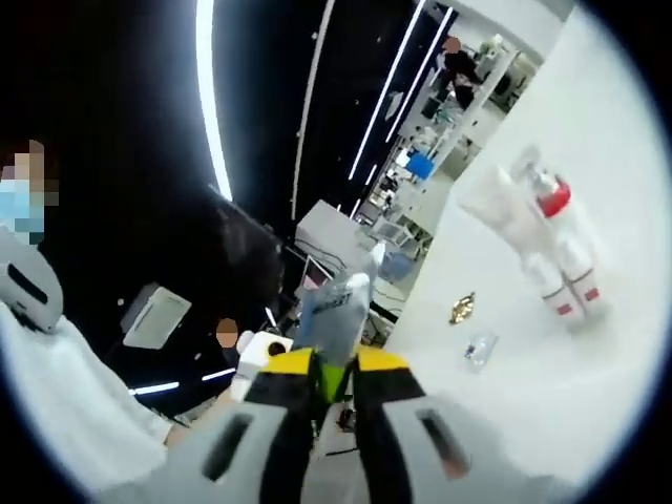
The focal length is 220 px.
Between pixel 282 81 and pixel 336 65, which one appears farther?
pixel 336 65

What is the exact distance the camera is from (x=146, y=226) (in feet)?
5.313

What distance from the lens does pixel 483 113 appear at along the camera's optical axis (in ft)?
4.781

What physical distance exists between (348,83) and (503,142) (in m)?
3.413

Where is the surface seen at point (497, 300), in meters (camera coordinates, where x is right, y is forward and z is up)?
(0.269, 0.284, -0.083)

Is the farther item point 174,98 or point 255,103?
point 255,103

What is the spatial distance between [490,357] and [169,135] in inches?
88.87

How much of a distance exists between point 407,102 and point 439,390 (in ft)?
19.452

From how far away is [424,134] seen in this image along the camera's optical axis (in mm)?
4578

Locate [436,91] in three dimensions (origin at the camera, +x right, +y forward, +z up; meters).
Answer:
(2.212, 3.462, 3.439)

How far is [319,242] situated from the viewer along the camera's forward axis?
489.4 cm

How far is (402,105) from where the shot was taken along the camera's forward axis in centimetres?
454.7

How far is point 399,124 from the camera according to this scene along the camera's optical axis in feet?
16.145

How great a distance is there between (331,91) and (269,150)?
143.3 cm

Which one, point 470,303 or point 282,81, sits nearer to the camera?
point 470,303

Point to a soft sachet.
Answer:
(334, 310)

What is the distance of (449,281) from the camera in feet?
1.664

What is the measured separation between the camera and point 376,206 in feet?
18.613
